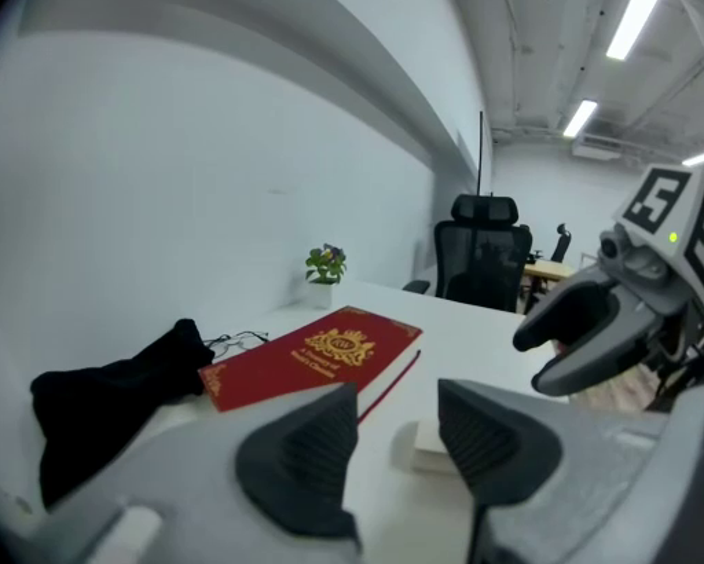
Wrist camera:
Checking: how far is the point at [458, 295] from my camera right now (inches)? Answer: About 38.1 in.
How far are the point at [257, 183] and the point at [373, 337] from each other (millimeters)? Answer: Roughly 387 mm in a straight line.
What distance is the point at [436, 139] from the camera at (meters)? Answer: The point at [436, 139] sits about 0.946 m away.
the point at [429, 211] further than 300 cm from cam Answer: No.
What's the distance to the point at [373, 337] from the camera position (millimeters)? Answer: It's roughly 297 mm from the lens.
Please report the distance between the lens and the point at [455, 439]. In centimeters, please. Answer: Looks like 6.6 cm.
